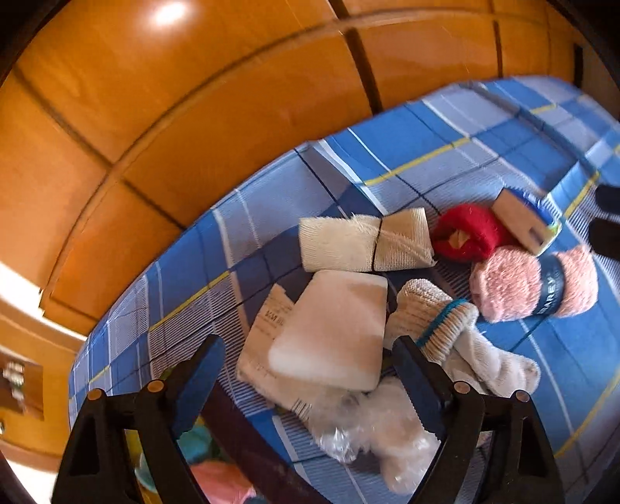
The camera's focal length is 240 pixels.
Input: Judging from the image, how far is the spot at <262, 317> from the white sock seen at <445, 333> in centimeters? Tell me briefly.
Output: Approximately 12.8 cm.
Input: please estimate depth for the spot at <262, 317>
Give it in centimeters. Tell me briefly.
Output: Somewhere near 17.7 cm.
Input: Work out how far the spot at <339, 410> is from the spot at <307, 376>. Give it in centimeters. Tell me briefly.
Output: About 3.8 cm.
